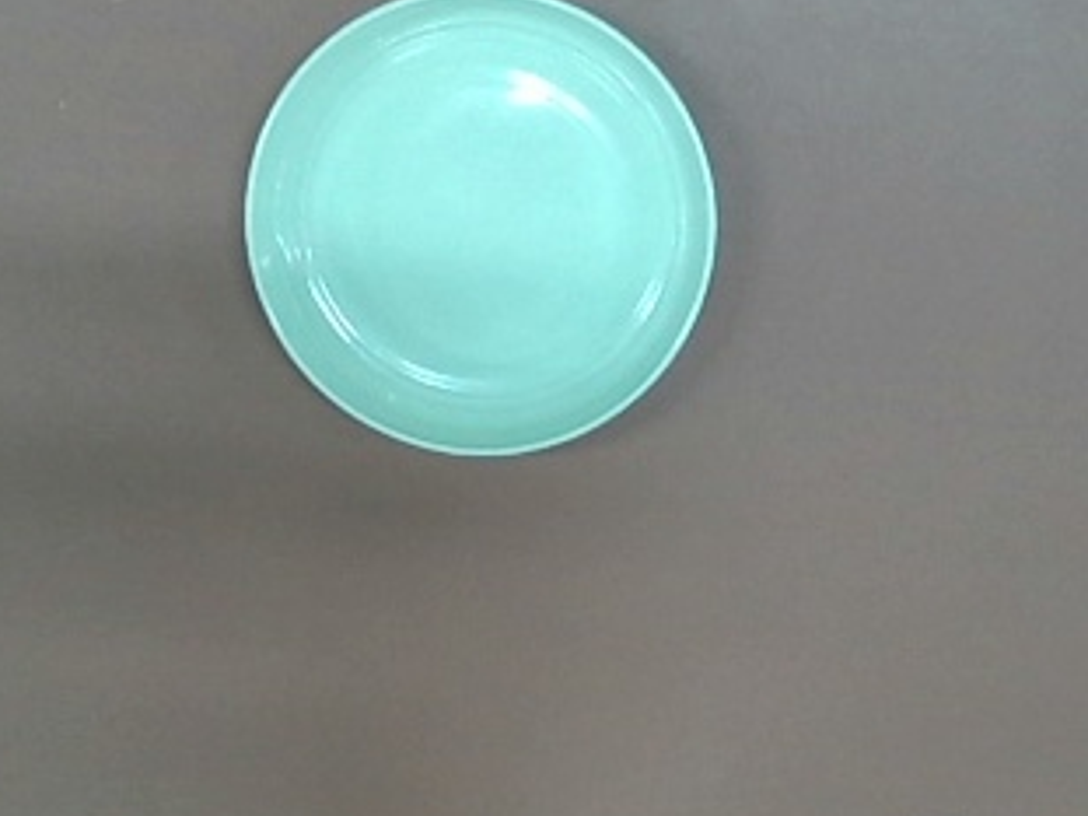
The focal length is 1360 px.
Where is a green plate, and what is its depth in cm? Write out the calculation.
Position in the image: (477, 173)
Edges: (246, 220), (715, 220)
Span in the image = 715 − 246 = 469 px
Real span ≈ 19.8 cm
Depth = focal length × real span / span in the image = 1360 × 19.8 / 469 = 57.4 cm
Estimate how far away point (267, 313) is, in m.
0.575
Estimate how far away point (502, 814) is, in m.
0.653
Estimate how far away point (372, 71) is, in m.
0.575
